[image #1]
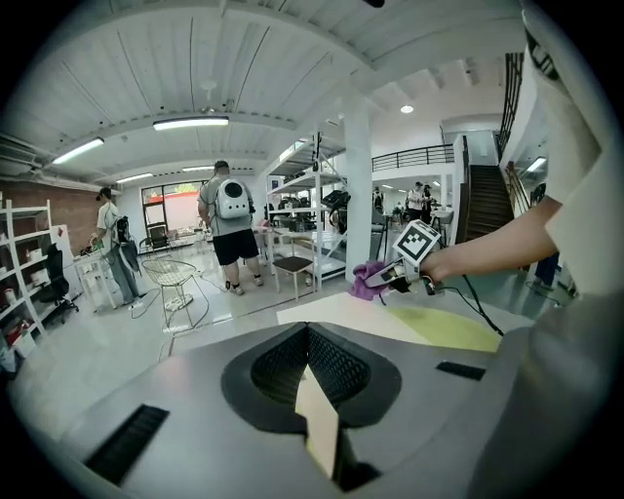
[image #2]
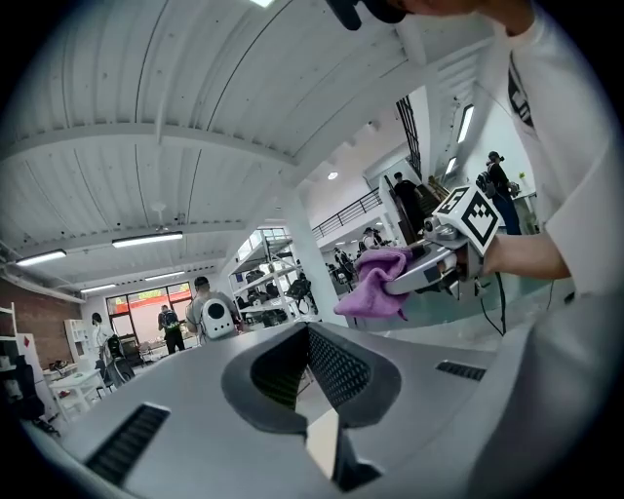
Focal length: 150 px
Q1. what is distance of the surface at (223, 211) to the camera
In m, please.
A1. The camera is 2.55 metres from the surface at (223, 211).

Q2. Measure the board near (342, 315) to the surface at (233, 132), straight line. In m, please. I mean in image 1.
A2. Straight line: 3.94 metres.

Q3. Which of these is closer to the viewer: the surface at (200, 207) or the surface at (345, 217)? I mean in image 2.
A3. It's the surface at (200, 207).

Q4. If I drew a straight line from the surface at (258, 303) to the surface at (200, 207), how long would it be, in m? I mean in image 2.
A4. roughly 1.93 metres

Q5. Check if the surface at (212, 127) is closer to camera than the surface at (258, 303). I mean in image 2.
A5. yep

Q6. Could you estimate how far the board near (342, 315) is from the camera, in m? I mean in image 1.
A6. I'd estimate 0.31 metres.

